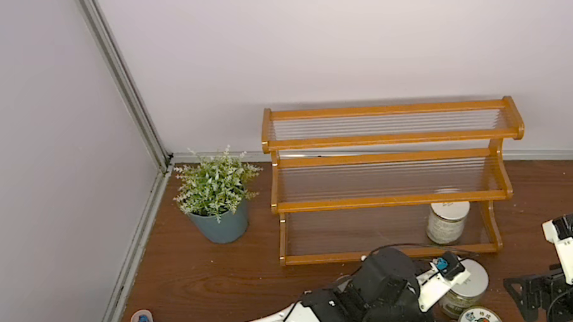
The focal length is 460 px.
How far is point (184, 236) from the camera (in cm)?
107.8
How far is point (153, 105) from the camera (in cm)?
116.5
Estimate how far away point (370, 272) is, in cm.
60.2
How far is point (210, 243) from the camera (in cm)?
106.3
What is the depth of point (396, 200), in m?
0.937
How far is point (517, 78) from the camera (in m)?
1.082
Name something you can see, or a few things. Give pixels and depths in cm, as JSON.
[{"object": "potted green plant", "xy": [214, 193], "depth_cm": 96.5}]
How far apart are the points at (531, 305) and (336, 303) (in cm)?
26.6
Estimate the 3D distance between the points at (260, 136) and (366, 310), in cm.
40.0
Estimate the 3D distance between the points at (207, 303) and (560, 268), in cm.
71.6
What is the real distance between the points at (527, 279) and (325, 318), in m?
0.281
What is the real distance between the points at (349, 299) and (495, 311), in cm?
35.7
